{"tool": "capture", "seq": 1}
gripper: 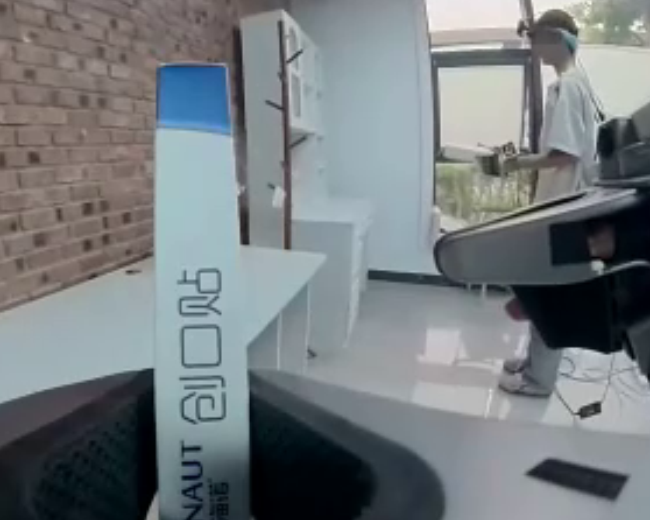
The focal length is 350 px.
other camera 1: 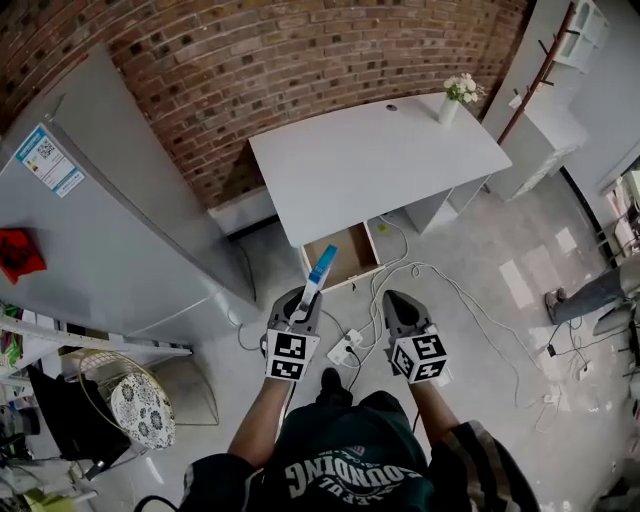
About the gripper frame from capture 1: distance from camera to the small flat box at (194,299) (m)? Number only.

0.09

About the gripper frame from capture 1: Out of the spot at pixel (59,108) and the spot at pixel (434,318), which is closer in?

spot at pixel (59,108)

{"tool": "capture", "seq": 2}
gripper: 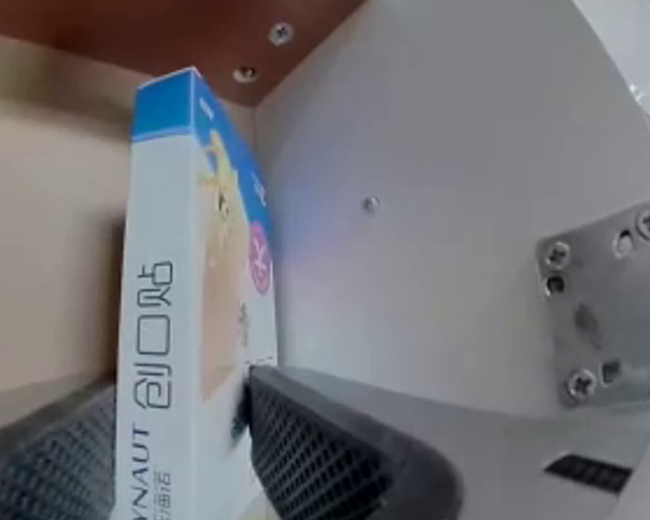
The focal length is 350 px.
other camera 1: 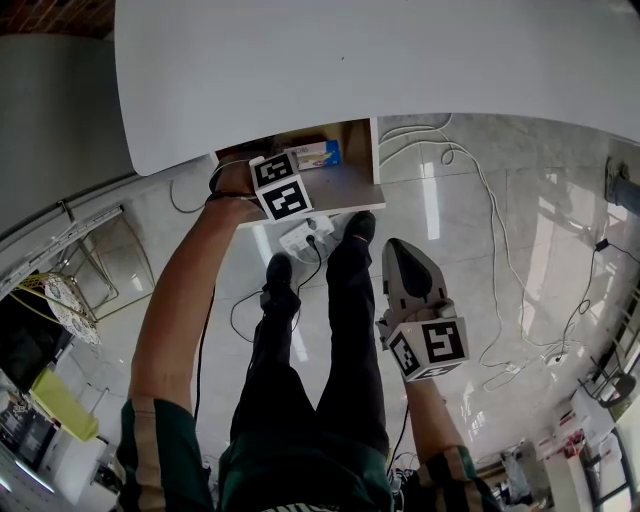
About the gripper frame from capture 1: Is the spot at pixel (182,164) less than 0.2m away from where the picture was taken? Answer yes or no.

yes

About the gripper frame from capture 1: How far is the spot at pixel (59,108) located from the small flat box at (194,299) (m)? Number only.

1.04

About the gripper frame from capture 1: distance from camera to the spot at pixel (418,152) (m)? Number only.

2.89

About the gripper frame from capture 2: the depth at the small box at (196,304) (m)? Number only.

0.08

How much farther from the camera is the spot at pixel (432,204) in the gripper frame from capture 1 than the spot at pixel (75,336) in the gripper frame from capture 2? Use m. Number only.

2.87

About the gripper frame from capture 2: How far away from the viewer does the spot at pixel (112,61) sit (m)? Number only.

0.12

